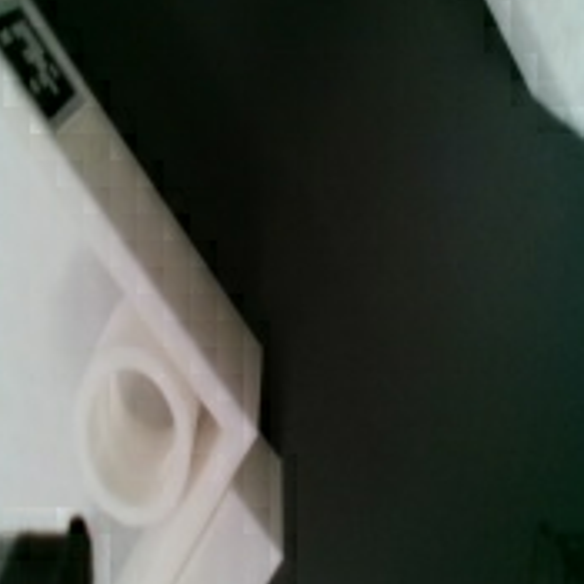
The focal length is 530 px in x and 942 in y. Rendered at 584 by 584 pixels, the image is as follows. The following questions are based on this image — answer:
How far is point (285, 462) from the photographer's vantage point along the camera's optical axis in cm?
18.5

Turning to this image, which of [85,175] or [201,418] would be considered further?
[201,418]

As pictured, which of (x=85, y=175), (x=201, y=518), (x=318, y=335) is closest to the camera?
(x=85, y=175)

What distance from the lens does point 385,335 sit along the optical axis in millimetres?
176

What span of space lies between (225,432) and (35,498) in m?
0.082

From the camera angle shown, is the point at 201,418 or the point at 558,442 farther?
the point at 558,442

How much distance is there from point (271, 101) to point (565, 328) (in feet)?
0.346

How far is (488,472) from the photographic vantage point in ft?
0.618

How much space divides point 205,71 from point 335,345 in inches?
2.56

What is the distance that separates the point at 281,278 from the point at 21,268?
82 millimetres

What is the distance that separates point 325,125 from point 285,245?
2.5cm

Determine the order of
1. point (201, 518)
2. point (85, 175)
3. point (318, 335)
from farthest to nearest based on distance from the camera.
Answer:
1. point (318, 335)
2. point (201, 518)
3. point (85, 175)

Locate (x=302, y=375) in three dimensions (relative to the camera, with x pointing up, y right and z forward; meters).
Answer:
(-0.016, 0.003, 0.178)

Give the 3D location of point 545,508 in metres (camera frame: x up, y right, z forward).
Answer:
(-0.044, 0.091, 0.192)

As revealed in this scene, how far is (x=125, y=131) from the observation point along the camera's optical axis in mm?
158

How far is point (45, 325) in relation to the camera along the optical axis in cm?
16.9

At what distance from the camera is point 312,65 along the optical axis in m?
0.156

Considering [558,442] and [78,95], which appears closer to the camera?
[78,95]

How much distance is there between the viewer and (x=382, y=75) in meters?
0.158

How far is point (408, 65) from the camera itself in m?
0.157

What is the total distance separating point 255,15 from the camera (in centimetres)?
15.3

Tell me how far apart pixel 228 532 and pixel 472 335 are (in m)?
0.087

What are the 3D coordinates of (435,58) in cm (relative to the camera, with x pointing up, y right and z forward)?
(3.9, 4.2, 15.7)
